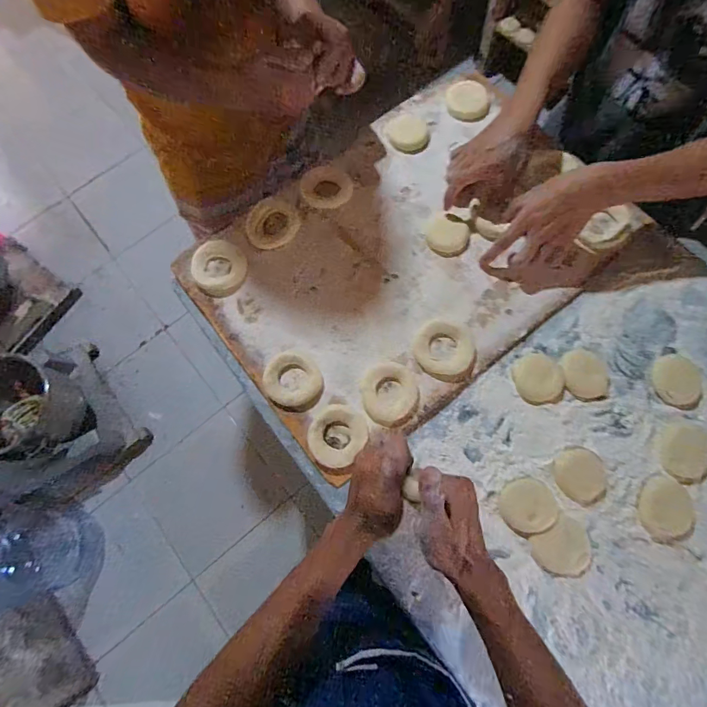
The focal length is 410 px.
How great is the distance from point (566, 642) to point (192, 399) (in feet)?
4.383

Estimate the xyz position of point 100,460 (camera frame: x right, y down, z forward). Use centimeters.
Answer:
(-84.3, 35.8, 138.4)

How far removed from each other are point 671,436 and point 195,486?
1425 millimetres

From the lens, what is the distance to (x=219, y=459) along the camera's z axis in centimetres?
150.7

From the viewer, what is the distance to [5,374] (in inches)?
47.56

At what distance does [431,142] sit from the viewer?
0.668 meters

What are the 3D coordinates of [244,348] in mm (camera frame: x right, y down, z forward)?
(-157, -7, 597)

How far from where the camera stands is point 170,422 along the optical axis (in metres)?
1.509

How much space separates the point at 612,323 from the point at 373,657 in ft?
1.703

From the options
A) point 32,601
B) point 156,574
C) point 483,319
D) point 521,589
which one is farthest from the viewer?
point 156,574

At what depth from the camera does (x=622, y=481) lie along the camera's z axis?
0.518 meters

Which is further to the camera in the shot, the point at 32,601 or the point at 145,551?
the point at 145,551

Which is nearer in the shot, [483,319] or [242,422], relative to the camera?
[483,319]

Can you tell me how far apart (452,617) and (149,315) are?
1.607 metres

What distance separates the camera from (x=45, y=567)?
50.42 inches

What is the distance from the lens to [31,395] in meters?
1.292

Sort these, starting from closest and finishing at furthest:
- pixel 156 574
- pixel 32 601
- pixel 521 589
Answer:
pixel 521 589 → pixel 32 601 → pixel 156 574

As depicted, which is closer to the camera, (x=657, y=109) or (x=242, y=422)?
(x=657, y=109)

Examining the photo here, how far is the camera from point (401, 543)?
51.1cm

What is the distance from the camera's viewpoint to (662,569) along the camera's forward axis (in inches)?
19.37

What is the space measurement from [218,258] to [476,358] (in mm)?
407

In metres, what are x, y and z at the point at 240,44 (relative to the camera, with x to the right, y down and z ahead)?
(-0.201, -0.552, 0.742)

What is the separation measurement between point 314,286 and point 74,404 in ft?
3.947
